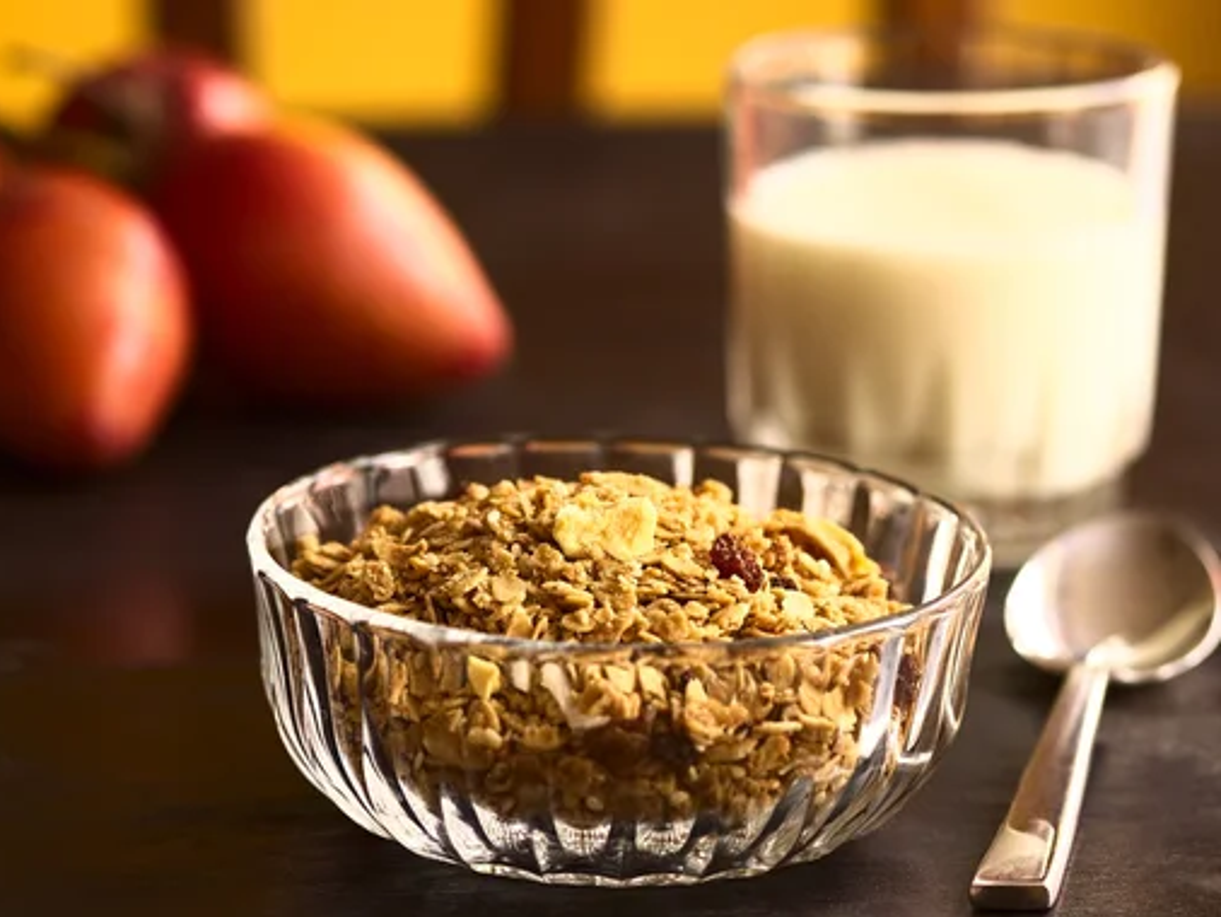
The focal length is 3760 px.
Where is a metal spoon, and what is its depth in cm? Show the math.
Pixel: (1091, 643)
Opposite edges: (1000, 908), (1154, 517)
Size in the image = sqrt((1154 - 1000)**2 + (908 - 517)**2) = 420 px
Physical size ~ 7.8 cm
Distance = focal length * physical size / size in the image = 3760 * 7.8 / 420 = 69.8 cm
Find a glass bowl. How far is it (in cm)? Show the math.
Pixel: (691, 708)
Opposite edges: (264, 679), (966, 686)
Size in the image = sqrt((966 - 264)**2 + (686 - 679)**2) = 702 px
Physical size ~ 10.9 cm
Distance = focal length * physical size / size in the image = 3760 * 10.9 / 702 = 58.4 cm
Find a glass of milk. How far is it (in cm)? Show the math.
Pixel: (949, 261)
Opposite edges: (867, 34), (1050, 532)
Size in the image = sqrt((1050 - 867)**2 + (532 - 34)**2) = 531 px
Physical size ~ 11.1 cm
Distance = focal length * physical size / size in the image = 3760 * 11.1 / 531 = 78.6 cm
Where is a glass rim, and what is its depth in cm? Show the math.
Pixel: (602, 647)
Opposite edges: (247, 546), (985, 575)
Size in the image = sqrt((985 - 247)**2 + (575 - 546)**2) = 739 px
Physical size ~ 11.8 cm
Distance = focal length * physical size / size in the image = 3760 * 11.8 / 739 = 60.0 cm
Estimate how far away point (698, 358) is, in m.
0.918
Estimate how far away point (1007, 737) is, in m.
0.662
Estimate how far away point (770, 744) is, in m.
0.579
